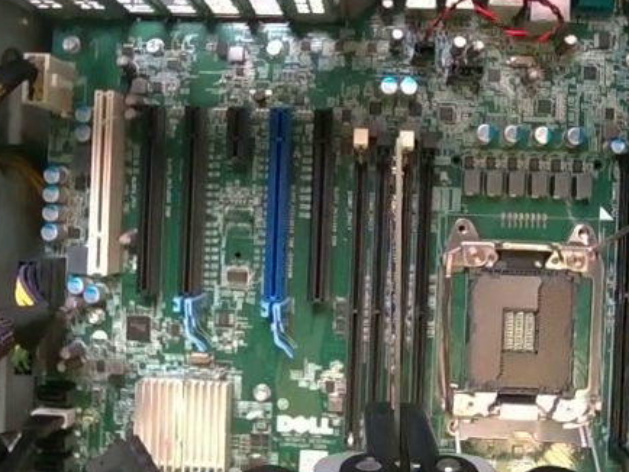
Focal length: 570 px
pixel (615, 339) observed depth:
26 centimetres
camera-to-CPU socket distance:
26 centimetres
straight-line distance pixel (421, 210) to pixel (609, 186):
9 centimetres
